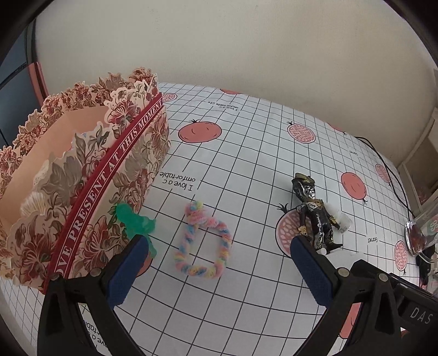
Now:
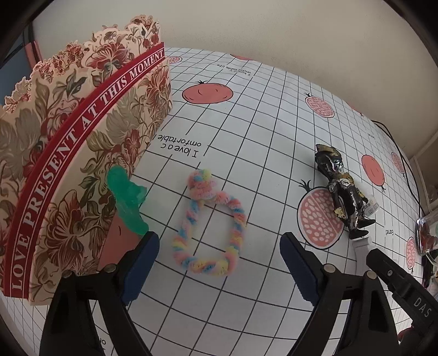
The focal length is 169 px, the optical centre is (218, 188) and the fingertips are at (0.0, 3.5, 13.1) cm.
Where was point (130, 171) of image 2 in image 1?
[141, 201]
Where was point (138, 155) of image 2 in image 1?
[147, 188]
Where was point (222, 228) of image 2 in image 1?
[213, 245]
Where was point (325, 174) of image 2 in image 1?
[298, 197]
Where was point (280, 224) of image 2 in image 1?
[260, 241]
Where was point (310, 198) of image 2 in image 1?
[287, 218]
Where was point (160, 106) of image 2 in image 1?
[161, 147]
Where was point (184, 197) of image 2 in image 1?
[183, 223]
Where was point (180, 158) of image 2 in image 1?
[179, 191]
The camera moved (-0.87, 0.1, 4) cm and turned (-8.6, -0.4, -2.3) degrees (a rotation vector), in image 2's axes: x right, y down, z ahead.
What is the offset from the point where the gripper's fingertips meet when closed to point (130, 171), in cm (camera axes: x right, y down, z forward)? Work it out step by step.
Same point in image 1: (141, 201)
Lens distortion: too large to triangulate
Depth ≈ 13.9 cm
Right of the camera ≈ -8.0 cm
Down from the camera ≈ -1.6 cm
Offset = (right, down, depth) - fingertips = (-8.0, -1.6, 13.9) - (0.0, 3.5, 13.1) = (-8.0, -5.1, 0.8) cm
Is that point where the fingertips would close? no
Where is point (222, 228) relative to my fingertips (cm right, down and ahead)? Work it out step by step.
Same point in image 1: (213, 245)
Lens distortion: too large to triangulate
Depth ≈ 13.1 cm
Right of the camera = (x - centre x) · depth / focal length = (222 - 218) · 13.1 / 169 = 0.3 cm
Down from the camera = (y - centre y) · depth / focal length = (228 - 188) · 13.1 / 169 = 3.1 cm
Offset = (right, down, depth) - fingertips = (0.3, 3.1, 13.1) - (0.0, 3.5, 13.1) = (0.3, -0.4, 0.0) cm
Is that point where the fingertips would close? yes
